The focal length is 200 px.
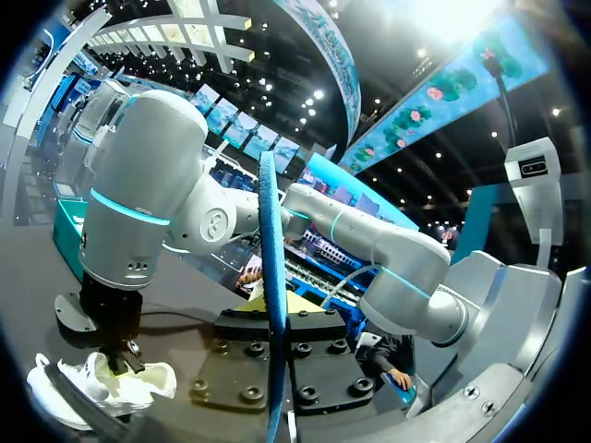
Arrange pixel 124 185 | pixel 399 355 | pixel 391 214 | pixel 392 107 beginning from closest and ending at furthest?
pixel 124 185
pixel 399 355
pixel 391 214
pixel 392 107

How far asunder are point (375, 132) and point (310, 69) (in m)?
2.193

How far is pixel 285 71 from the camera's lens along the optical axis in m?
3.984

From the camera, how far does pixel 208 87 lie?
544.5 cm

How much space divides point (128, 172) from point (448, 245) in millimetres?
7824

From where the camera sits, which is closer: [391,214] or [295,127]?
[391,214]

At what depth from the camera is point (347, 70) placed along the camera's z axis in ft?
9.844

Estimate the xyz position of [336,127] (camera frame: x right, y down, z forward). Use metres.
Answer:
(1.375, -2.682, 5.071)

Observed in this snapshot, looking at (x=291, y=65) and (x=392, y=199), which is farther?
(x=392, y=199)

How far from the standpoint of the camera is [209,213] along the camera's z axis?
0.213 m

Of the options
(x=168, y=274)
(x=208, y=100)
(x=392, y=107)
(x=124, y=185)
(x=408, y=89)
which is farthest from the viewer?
(x=208, y=100)

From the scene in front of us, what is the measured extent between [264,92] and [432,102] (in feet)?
15.669

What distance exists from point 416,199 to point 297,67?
5503mm

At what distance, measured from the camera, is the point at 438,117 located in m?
2.527

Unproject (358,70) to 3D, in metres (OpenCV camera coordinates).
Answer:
(1.545, -3.323, 3.167)

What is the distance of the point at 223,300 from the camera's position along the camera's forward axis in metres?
0.803

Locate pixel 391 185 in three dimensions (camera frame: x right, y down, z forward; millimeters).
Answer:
(3447, -1210, 5887)

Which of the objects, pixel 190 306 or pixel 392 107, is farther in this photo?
pixel 392 107

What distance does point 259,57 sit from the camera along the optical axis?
3.821m

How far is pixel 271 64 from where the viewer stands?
391.0 cm

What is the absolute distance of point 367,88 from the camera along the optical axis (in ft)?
11.547

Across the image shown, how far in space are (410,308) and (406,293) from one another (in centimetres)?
3.1

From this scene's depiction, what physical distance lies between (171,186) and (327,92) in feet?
16.965
